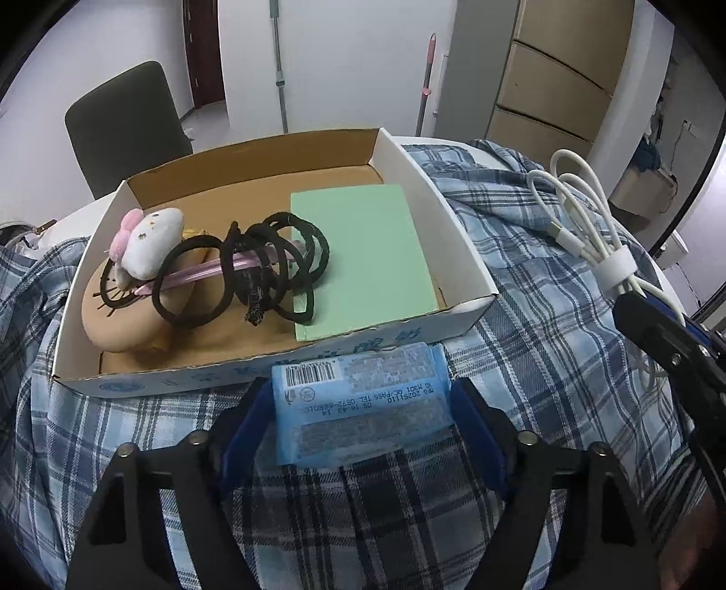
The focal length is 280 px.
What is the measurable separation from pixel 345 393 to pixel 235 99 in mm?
1314

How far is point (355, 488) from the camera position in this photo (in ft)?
0.354

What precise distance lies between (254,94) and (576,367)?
133.4 cm

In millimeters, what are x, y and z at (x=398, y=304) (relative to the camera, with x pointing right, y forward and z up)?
(17, 133, 1)

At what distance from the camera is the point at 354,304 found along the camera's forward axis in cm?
13.1

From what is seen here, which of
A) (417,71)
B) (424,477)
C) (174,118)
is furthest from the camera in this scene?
(417,71)

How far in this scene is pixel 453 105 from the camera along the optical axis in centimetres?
90.0

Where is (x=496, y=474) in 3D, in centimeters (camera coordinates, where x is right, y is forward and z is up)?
(3.9, 6.3, -4.9)

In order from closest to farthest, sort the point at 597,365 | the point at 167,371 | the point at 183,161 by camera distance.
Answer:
the point at 167,371
the point at 597,365
the point at 183,161

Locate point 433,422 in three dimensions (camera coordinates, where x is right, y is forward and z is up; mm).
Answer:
(30, 107, -49)

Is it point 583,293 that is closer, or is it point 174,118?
point 583,293

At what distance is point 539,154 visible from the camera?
77.1 centimetres

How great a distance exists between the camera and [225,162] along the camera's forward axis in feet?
0.643

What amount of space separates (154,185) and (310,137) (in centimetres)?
14.9

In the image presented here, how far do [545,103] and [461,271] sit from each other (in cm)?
96.4

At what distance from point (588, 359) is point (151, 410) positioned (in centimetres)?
28.5

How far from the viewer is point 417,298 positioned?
135mm

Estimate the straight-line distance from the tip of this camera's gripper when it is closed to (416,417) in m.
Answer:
0.034

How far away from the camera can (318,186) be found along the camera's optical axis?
0.218 meters

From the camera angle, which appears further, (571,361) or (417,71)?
(417,71)

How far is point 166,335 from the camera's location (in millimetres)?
128

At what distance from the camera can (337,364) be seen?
114 millimetres

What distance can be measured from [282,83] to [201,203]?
1.069 meters

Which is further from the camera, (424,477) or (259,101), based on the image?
(259,101)

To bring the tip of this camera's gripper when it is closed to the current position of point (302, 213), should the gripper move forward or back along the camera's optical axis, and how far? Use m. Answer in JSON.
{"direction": "forward", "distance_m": 0.022}

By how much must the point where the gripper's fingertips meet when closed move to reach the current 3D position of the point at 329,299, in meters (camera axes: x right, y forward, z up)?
(-0.016, 0.001, 0.038)

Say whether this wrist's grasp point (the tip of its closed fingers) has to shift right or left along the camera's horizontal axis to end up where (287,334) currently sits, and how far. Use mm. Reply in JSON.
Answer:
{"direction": "left", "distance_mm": 40}
